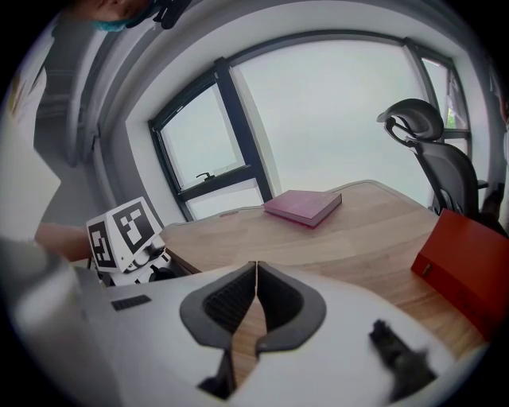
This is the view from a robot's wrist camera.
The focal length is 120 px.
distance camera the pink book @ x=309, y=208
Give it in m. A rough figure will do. approximately 0.32 m
